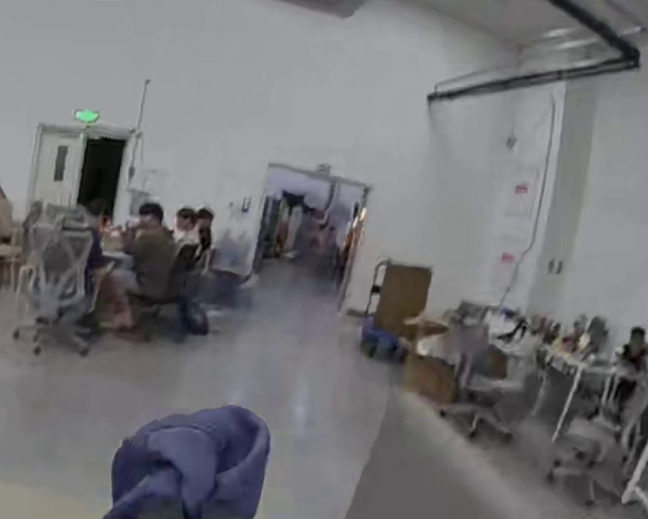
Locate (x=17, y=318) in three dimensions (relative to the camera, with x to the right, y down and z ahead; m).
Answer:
(-2.790, 0.517, 3.600)

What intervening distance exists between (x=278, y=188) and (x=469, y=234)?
3.417m

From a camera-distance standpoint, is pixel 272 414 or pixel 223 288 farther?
pixel 223 288

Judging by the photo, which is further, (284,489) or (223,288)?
(223,288)

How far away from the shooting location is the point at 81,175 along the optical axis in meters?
6.154

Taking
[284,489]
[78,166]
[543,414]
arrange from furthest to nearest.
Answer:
[78,166] > [543,414] > [284,489]

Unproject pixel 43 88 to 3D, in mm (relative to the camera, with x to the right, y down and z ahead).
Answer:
(-3972, -2686, 5744)

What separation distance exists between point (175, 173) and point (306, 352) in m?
3.367

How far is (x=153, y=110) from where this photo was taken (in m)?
6.329

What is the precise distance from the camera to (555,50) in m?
6.730

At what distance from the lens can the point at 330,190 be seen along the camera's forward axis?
25.468 ft

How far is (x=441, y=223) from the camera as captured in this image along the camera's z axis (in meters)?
7.957

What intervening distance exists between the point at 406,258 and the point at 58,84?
614.9 cm

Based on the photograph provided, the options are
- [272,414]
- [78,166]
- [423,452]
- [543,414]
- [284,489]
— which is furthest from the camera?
[78,166]

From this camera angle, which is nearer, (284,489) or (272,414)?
(284,489)

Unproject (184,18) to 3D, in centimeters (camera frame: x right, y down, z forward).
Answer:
(-187.4, -369.1, 626.7)

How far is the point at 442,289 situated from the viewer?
8.138 m

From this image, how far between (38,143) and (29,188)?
71.8 cm

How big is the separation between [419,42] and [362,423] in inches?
251.53

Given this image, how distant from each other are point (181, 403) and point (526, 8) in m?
7.185

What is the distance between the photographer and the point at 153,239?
3.934 metres

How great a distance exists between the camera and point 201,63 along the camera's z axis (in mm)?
6447

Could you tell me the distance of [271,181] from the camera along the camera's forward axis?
7061mm
